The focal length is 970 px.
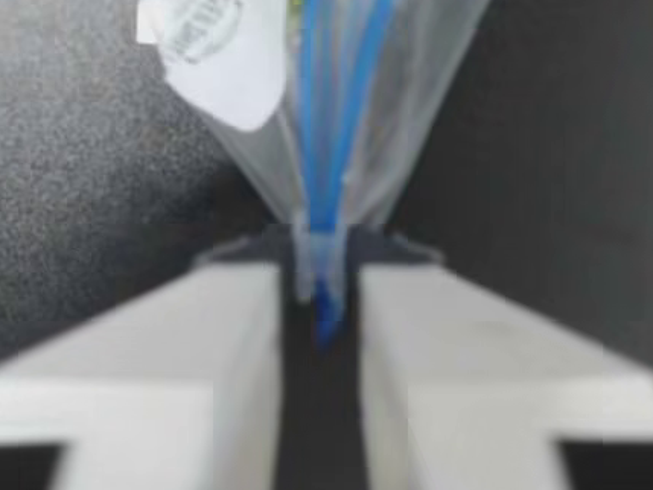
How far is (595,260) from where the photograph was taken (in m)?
0.280

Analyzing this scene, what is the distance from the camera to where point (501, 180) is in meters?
0.269

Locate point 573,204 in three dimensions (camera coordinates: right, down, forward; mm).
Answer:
(69, -11, 274)

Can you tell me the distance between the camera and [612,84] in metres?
0.265

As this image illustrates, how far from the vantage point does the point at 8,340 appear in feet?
0.870

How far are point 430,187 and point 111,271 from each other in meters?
0.090

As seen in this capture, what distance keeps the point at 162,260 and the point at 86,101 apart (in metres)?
0.047

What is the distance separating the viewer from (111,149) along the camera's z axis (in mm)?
253

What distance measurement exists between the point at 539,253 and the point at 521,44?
0.194 feet

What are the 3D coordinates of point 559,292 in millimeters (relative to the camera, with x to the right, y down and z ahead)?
(67, 14, 280)

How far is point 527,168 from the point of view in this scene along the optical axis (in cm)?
26.9

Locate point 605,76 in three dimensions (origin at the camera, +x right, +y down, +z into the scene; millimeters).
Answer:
(76, -46, 264)

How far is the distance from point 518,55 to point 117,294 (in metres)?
0.126

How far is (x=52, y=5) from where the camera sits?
9.47 inches

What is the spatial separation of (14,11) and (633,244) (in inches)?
7.12

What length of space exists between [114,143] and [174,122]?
0.017 m

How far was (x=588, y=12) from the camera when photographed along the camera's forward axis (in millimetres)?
258

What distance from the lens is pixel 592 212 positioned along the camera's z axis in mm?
276
